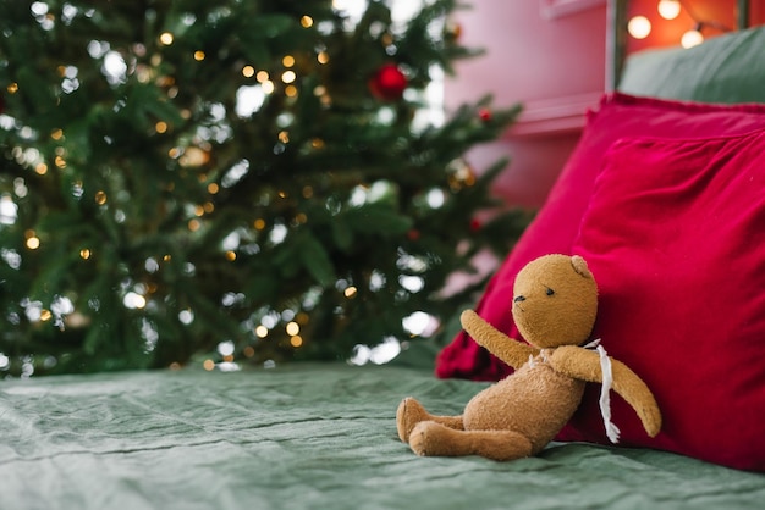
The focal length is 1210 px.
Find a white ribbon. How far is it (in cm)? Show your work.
Pixel: (605, 391)
Edge pixels: (598, 338), (612, 442)
Apparent size = sqrt((612 - 598)^2 + (442 - 338)^2) = 105 px
True size: about 8.9 cm
Depth = focal length * true size / apparent size = 1210 * 8.9 / 105 = 102.6 cm
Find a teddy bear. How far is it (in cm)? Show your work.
Pixel: (535, 373)
Edge pixels: (418, 454), (596, 312)
Apparent size = sqrt((596 - 418)^2 + (454 - 312)^2) = 228 px
True size: about 20.1 cm
Depth = focal length * true size / apparent size = 1210 * 20.1 / 228 = 106.7 cm
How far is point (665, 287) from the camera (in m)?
1.063
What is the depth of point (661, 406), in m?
1.037
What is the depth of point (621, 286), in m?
1.098
